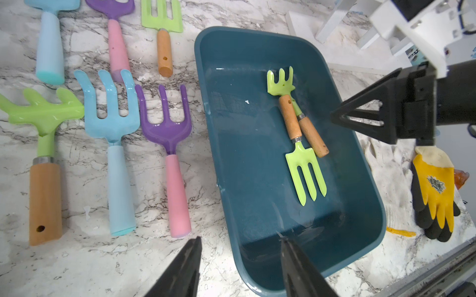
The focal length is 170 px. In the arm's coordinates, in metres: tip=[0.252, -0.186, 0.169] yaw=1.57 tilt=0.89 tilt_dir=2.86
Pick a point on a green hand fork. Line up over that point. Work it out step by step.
Green hand fork: pixel (301, 157)
Spot straight below the gripper: (204, 230)
Gap right in the picture ≈ 0.169 m
Gap up in the picture ≈ 0.115 m
Picture right, in the arm's axes = (cos(yaw), sin(yaw)) = (cos(1.57), sin(1.57)) = (0.001, 1.000)
Picture up, in the arm's axes = (-sin(yaw), cos(yaw)) = (-1.000, 0.001)
Move = gap right × picture right + gap up × picture up = 0.169 × (0.001, 1.000) + 0.115 × (-1.000, 0.001) = (-0.115, 0.169) m
Goal = tip + move = (0.252, -0.186) + (-0.115, 0.169) = (0.137, -0.017) m
Length of the move = √((-0.115)² + 0.169²) = 0.204 m
Already lined up (within 0.02 m)? 0.204 ≥ 0.02, so no
